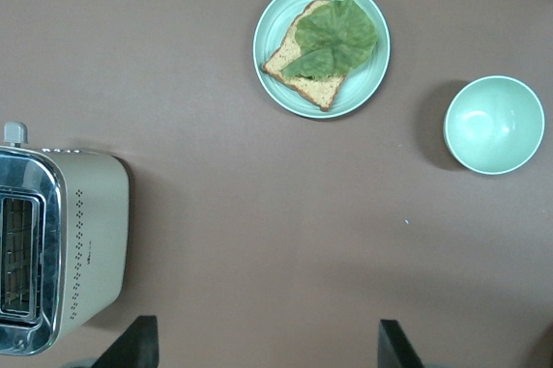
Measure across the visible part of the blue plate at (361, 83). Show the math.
Real size: about 20.2 cm
Edge pixels: (273, 0), (369, 96)
Apparent size = sqrt((369 - 273)^2 + (96 - 0)^2) = 136 px
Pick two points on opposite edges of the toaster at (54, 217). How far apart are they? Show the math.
Real size: about 24.2 cm
Edge pixels: (54, 149), (54, 343)
Apparent size = 343 - 149 = 194 px
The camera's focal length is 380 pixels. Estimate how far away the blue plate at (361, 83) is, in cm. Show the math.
Distance = focal length * real size / apparent size = 380 * 20.2 / 136 = 56.4 cm
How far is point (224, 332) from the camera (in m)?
0.62
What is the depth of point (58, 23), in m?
0.58
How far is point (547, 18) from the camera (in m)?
0.55
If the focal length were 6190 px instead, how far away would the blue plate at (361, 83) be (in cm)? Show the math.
Distance = focal length * real size / apparent size = 6190 * 20.2 / 136 = 919.4 cm
